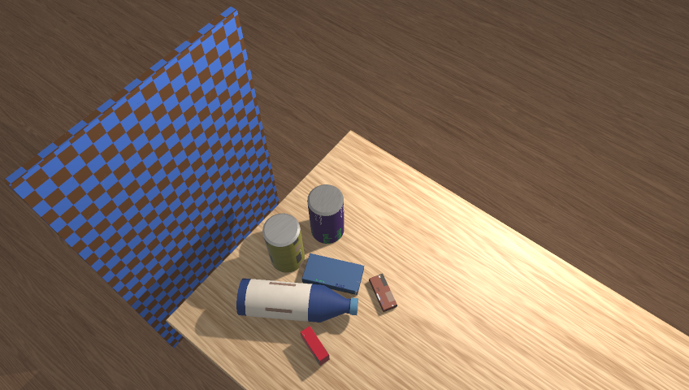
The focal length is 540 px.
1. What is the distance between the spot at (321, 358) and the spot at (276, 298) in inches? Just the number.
5.0
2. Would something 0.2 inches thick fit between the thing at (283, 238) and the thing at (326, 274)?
yep
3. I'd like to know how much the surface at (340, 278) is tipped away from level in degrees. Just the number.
0
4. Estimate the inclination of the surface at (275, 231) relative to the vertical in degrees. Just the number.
90
